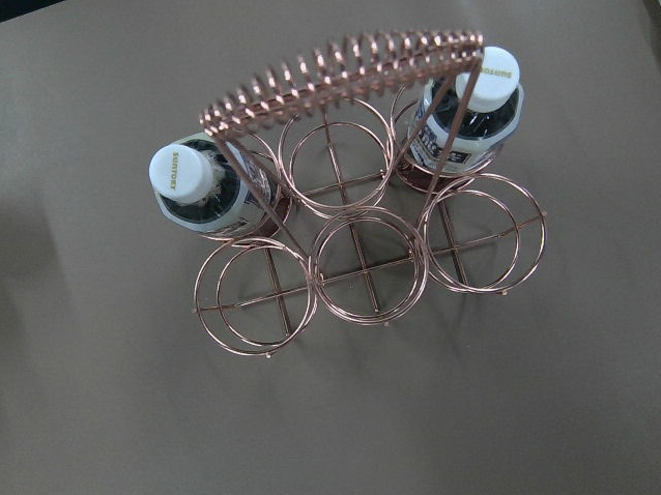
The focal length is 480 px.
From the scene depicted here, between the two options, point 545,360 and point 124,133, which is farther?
point 124,133

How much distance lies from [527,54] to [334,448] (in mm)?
424

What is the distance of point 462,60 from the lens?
15.0 centimetres

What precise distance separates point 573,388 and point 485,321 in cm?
10.0

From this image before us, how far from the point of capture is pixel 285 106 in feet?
0.492

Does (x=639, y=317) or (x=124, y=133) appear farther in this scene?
(x=124, y=133)

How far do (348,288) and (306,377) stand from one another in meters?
0.094

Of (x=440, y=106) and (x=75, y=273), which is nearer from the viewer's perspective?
(x=440, y=106)

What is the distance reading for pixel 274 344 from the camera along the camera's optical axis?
1.498ft

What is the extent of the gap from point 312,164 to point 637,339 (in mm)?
347

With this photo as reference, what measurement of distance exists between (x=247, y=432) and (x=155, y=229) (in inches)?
8.50

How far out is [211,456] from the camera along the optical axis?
454mm

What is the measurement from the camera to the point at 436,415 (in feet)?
1.467

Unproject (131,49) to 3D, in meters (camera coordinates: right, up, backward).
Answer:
(-0.205, 0.204, -0.496)

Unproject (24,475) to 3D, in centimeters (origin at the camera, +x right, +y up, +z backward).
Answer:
(-29.6, -22.1, -46.2)

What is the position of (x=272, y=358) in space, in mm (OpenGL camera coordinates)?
(-55, -107, -460)

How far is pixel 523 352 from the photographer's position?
1.470 feet

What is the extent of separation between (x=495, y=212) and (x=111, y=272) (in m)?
0.379

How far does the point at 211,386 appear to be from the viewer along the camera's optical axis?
0.461 metres

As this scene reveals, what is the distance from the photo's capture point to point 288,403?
0.455m

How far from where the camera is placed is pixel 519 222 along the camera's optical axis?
46.0 cm
